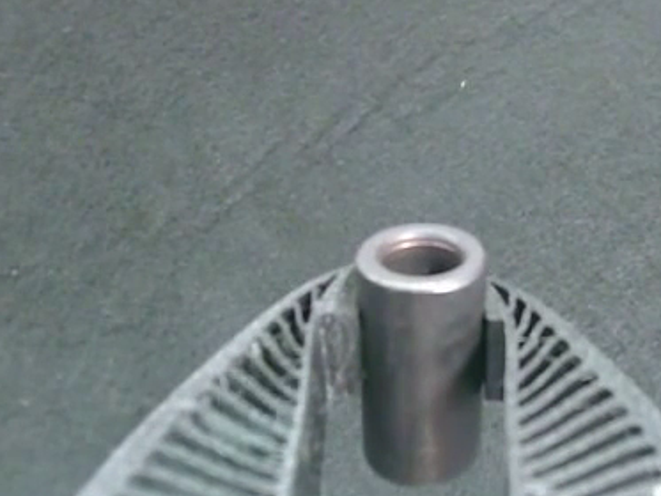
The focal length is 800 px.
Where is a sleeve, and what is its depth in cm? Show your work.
Location: (420, 367)
Opposite edges: (420, 224), (420, 484)
Size in pixels = 484 - 224 = 260 px
Real size ≈ 4.1 cm
Distance = focal length × real size / size in pixels = 800 × 4.1 / 260 = 12.6 cm
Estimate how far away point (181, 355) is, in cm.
19.9
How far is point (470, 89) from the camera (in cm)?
24.5
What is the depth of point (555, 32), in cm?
25.7
